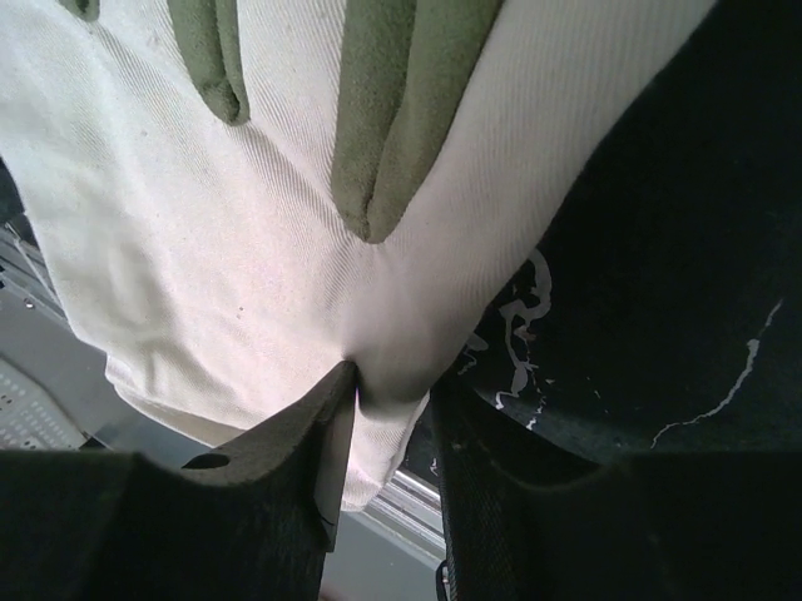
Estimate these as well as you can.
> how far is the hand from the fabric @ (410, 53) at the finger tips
9.4 cm
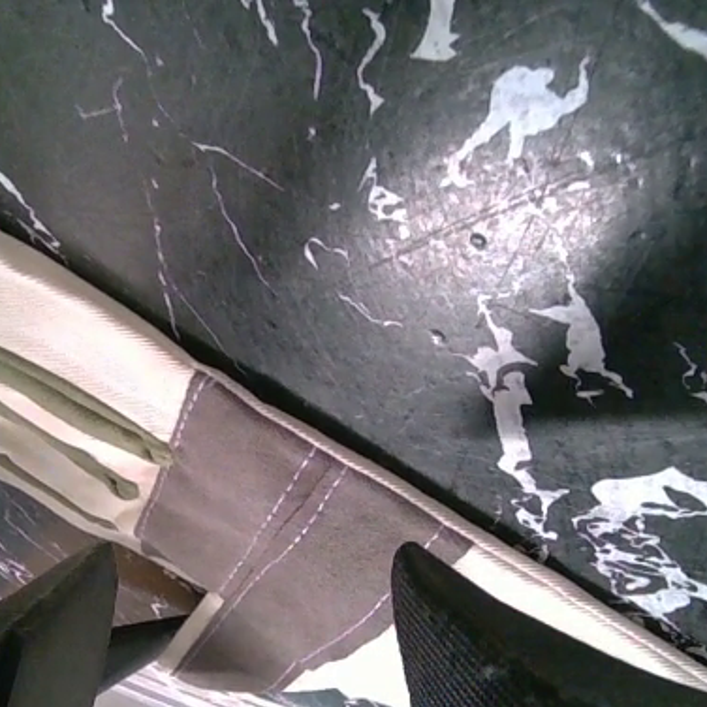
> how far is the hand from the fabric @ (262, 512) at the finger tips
4.5 cm
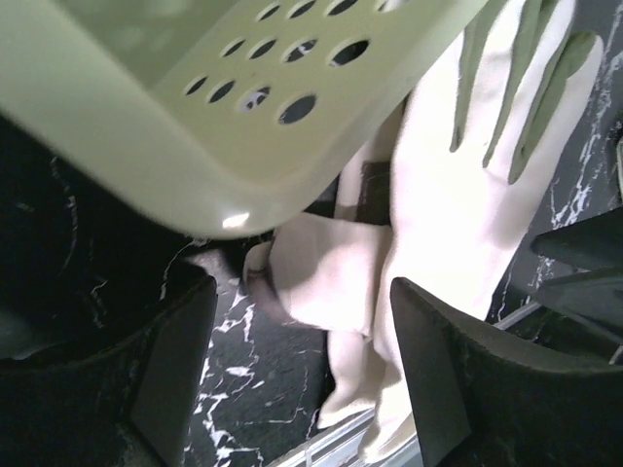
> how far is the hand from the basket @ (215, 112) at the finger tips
8.2 cm
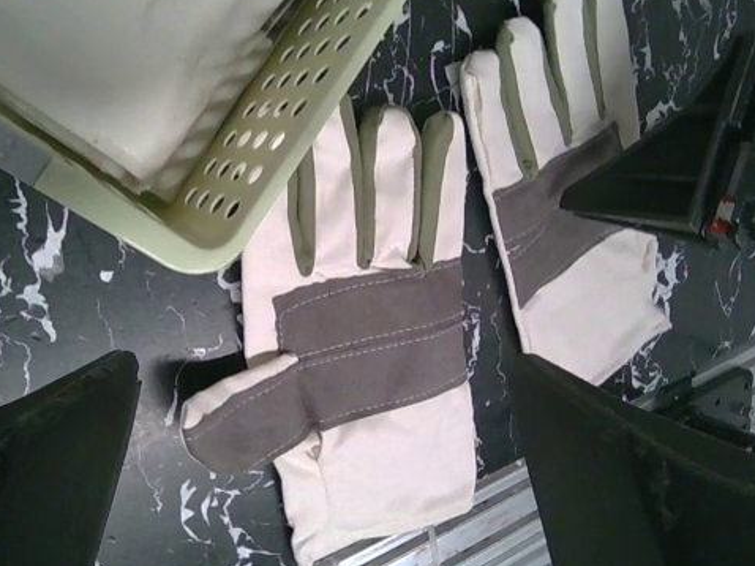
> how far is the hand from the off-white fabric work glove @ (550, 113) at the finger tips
27.4 cm
